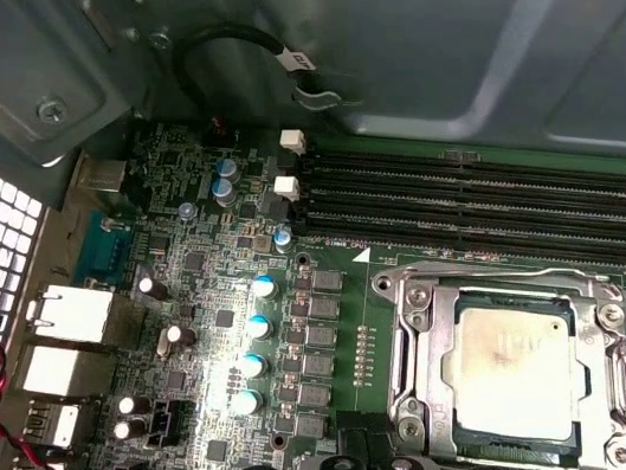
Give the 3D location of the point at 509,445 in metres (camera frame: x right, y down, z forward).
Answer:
(0.067, 0.072, 0.156)

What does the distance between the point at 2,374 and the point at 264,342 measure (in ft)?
0.275

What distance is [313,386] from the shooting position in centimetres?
16.3

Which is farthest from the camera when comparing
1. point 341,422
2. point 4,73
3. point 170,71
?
point 170,71

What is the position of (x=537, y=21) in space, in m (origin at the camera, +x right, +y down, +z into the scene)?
(0.065, -0.062, 0.132)

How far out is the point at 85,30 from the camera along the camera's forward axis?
12.7 centimetres

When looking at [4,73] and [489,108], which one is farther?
[489,108]

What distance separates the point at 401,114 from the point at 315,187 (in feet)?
0.152

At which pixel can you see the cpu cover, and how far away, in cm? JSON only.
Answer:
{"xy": [424, 348], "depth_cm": 16.5}

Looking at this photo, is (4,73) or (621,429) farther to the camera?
(621,429)

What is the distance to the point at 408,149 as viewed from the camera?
196 millimetres

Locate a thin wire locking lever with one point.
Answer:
(556,271)

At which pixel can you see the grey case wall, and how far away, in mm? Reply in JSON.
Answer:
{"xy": [424, 40], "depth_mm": 148}

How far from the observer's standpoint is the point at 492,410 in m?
0.156

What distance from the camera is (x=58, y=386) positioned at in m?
0.148

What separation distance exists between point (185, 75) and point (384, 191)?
0.086m

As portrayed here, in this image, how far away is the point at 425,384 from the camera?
161 millimetres

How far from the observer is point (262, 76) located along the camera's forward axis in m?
0.174

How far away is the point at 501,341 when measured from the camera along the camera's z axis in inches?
6.40

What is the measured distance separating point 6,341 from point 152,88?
95 mm
